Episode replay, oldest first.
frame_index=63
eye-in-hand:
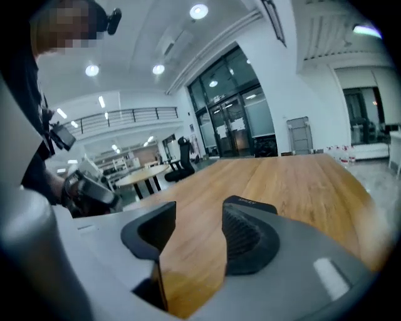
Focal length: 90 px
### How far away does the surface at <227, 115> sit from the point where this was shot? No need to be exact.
The depth is 3.6 m.

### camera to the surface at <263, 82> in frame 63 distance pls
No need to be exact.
Somewhere near 2.0 m.

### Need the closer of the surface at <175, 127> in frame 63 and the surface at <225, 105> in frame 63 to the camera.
The surface at <225, 105> in frame 63, by the look of it.

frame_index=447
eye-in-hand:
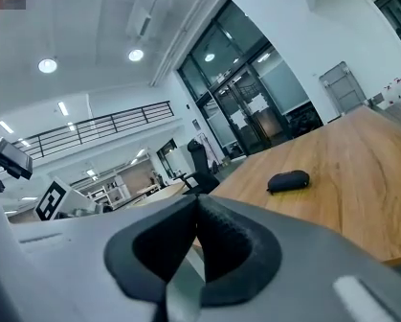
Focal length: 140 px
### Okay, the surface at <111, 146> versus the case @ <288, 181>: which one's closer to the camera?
I'd say the case @ <288, 181>.

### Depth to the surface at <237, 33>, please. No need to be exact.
I'd say 3.0 m.

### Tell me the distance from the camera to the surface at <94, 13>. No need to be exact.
Its depth is about 2.0 m.

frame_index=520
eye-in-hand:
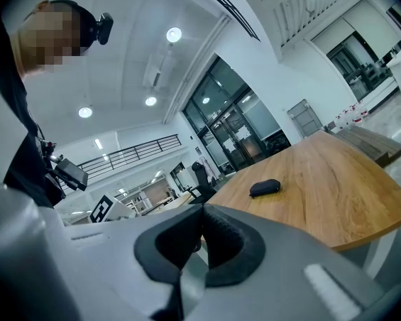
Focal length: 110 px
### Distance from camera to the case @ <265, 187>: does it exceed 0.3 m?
Yep

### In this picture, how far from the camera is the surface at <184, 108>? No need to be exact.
Roughly 5.4 m from the viewpoint.

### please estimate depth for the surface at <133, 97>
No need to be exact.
About 4.1 m.

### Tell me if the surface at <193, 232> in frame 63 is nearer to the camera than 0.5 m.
Yep

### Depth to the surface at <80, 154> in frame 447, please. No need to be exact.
3.6 m, roughly.

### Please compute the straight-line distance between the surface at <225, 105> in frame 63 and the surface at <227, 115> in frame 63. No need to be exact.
Just about 0.4 m.

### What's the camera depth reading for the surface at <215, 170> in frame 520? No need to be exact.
Estimated at 5.2 m.

